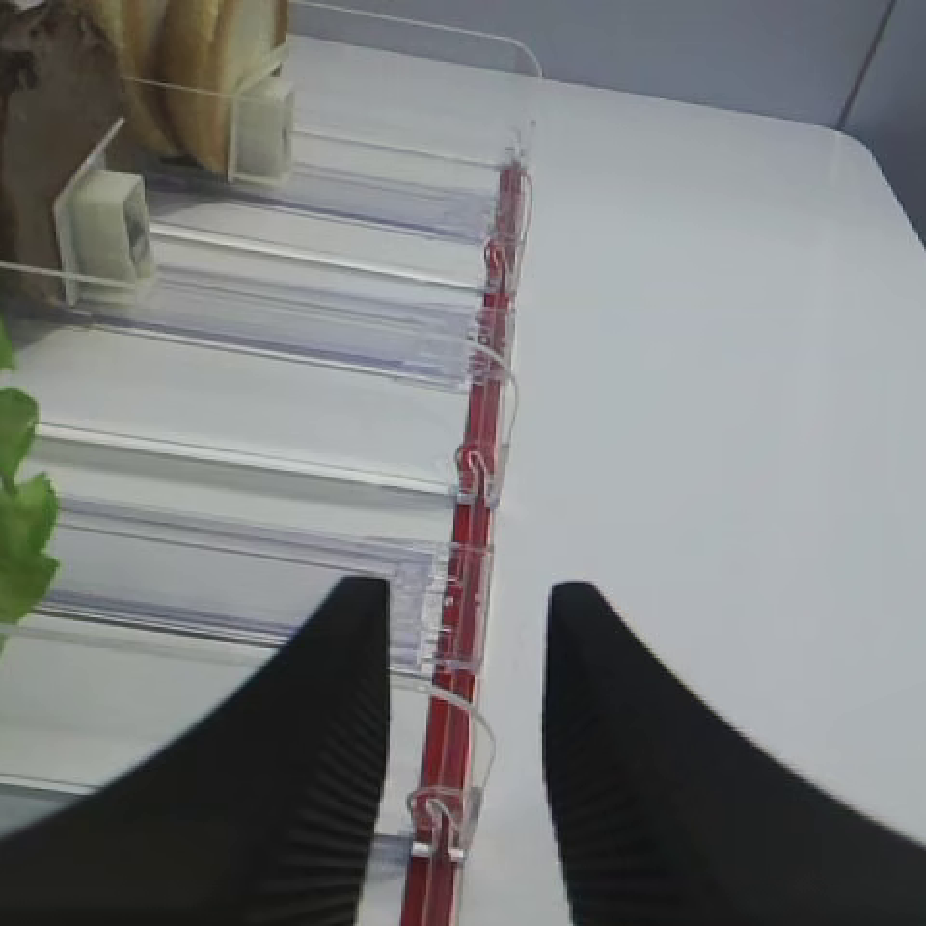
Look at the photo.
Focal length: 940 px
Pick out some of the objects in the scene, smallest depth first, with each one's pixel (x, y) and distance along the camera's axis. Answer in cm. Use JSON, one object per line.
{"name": "bread bun slice", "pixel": [215, 49], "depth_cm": 34.2}
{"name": "bread bun slice", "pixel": [134, 27], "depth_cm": 34.6}

